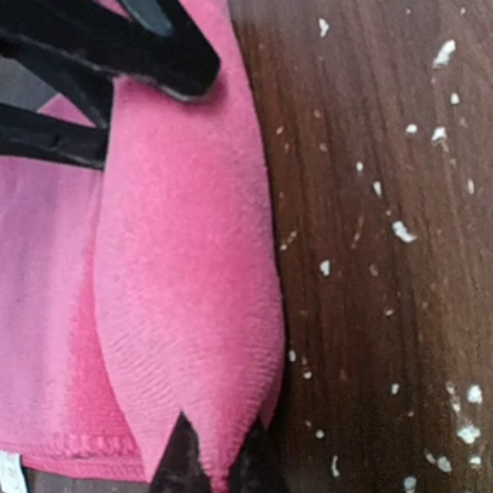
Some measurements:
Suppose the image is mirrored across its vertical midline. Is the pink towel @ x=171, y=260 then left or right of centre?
right
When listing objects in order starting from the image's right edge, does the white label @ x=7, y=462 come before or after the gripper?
after
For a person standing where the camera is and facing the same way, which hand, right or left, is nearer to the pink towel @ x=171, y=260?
left
